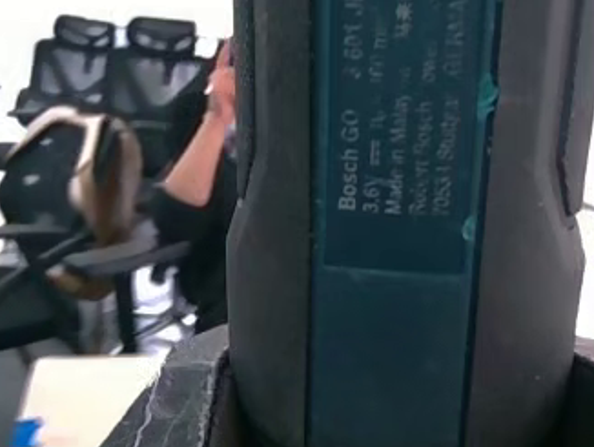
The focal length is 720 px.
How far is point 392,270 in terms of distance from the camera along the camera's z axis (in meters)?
0.06

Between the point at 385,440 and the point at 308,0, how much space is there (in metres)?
0.04

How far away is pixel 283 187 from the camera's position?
0.07 m

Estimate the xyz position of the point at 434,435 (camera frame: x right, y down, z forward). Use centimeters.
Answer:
(1.3, 2.0, 6.7)

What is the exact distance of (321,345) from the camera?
2.66 inches

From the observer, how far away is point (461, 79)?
60mm

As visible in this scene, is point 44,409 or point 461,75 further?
point 44,409

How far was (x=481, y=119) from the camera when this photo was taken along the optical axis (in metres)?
0.06

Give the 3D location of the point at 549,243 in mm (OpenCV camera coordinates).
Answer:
(23, 2, 64)

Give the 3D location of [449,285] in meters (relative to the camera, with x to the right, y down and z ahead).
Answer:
(0.014, 0.006, 0.063)

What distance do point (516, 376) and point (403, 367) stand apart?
1.1 cm

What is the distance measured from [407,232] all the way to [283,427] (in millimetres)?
25

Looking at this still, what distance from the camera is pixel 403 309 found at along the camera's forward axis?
65 mm

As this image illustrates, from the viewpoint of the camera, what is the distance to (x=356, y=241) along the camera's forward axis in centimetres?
6.4

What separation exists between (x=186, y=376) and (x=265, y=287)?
0.047 ft

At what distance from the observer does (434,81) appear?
2.38 inches

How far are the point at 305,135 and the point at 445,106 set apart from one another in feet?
0.04

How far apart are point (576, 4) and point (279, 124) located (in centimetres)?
2.8

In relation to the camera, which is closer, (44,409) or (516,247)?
(516,247)

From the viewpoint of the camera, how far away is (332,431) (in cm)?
6.9
